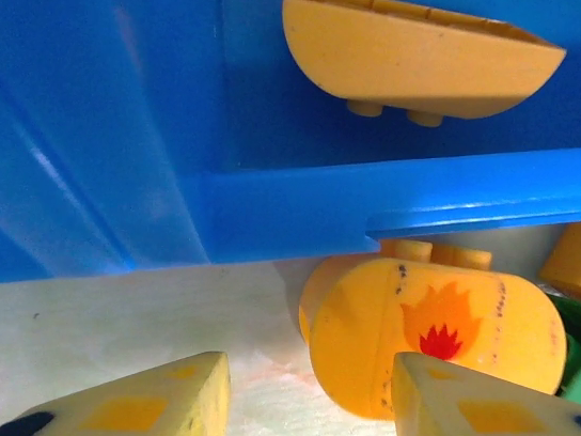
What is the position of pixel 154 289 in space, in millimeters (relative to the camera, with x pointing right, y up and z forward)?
(-40, -21, 125)

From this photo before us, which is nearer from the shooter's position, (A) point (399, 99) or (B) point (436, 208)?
(B) point (436, 208)

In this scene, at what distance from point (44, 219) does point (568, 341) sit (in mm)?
122

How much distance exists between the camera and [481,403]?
0.068 metres

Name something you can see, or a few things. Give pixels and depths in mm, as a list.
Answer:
- curved yellow brick (423,60): 92 mm
- flame sticker (434,333): 97 mm

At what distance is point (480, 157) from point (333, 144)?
0.054 m

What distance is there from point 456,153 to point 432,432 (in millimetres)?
84

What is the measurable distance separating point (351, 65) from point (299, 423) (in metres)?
0.103

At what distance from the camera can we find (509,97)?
95mm

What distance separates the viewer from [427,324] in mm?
97

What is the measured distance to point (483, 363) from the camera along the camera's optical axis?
0.098m

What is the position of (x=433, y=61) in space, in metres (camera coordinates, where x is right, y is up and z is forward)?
(0.032, 0.035, 0.092)

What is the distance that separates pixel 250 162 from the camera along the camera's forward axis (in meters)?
0.121

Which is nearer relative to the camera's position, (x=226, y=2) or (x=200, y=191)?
(x=200, y=191)

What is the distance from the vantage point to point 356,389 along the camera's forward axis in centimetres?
9.7

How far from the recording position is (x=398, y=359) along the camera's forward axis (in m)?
0.088

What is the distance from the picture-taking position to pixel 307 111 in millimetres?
122

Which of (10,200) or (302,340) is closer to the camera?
(10,200)
